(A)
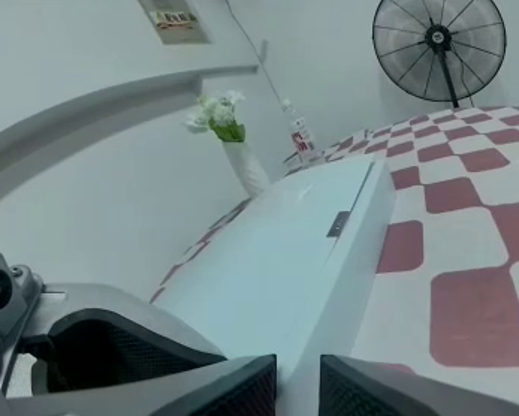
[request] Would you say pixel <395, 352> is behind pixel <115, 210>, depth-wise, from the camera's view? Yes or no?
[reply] no
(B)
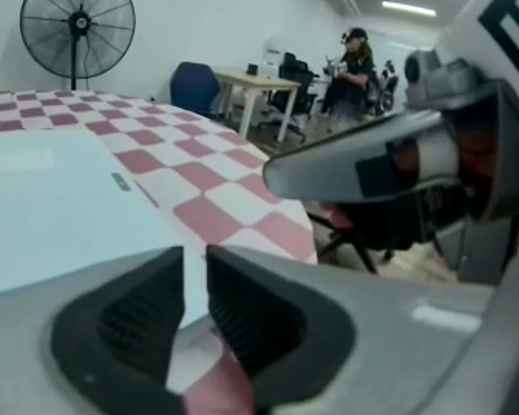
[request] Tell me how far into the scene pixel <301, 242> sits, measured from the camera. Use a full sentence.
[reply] The camera depth at pixel <301, 242> is 32.9 cm.
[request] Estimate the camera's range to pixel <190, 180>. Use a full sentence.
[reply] Judging by eye, pixel <190, 180> is 37.1 cm from the camera.
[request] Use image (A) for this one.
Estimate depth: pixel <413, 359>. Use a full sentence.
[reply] The camera is separated from pixel <413, 359> by 10.1 cm.
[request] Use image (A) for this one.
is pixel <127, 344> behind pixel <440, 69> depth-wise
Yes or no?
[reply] no
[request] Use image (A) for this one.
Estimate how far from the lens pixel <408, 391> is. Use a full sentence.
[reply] Pixel <408, 391> has a depth from the camera of 4.7 cm.
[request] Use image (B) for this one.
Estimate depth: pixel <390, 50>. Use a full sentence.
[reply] The camera sees pixel <390, 50> at a depth of 525.5 cm.
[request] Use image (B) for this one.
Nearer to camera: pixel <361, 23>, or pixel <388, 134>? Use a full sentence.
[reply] Checking pixel <361, 23> against pixel <388, 134>, the one with less depth is pixel <388, 134>.
